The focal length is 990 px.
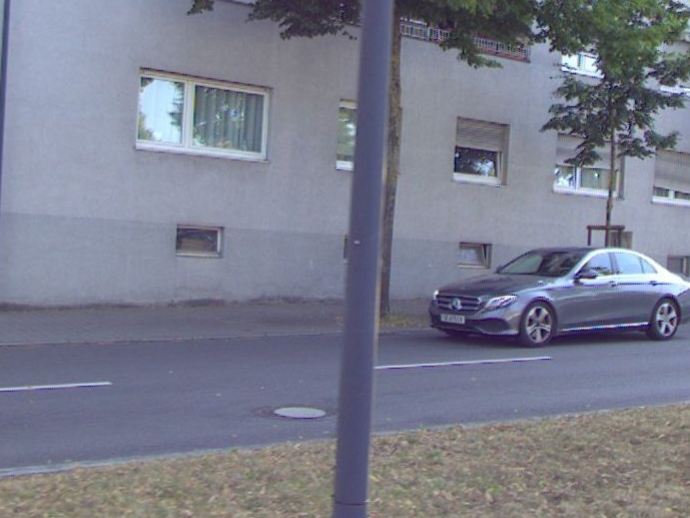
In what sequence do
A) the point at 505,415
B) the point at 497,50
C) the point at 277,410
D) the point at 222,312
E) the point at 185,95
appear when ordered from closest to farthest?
1. the point at 505,415
2. the point at 277,410
3. the point at 222,312
4. the point at 185,95
5. the point at 497,50

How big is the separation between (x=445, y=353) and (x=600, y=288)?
4.10 metres

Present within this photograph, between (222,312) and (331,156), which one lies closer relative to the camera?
(222,312)

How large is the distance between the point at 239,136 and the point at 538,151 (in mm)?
7747

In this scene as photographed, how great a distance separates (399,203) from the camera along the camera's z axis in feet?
67.2

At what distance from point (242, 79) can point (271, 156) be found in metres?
1.48

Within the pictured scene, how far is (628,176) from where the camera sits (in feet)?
81.2

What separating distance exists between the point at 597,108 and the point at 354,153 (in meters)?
18.8

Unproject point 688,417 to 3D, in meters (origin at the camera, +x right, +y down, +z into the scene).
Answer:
(2.50, 1.11, 7.32)

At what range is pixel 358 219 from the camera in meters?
3.54

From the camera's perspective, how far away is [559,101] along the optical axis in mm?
20945

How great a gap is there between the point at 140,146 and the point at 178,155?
75 centimetres

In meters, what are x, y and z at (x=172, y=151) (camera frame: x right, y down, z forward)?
(-3.06, -1.82, 17.31)

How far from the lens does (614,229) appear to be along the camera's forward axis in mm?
20770

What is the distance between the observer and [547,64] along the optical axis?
22.8 metres

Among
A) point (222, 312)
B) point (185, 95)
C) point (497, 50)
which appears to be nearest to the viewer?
point (222, 312)

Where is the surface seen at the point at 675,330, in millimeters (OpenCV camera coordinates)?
(5434, 1122, 16489)

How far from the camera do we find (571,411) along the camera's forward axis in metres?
7.55

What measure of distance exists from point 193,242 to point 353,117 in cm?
1476

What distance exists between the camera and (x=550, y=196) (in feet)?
75.8

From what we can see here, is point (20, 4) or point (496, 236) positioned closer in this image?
point (20, 4)

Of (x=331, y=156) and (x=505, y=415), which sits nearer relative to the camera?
(x=505, y=415)

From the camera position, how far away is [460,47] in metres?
18.5
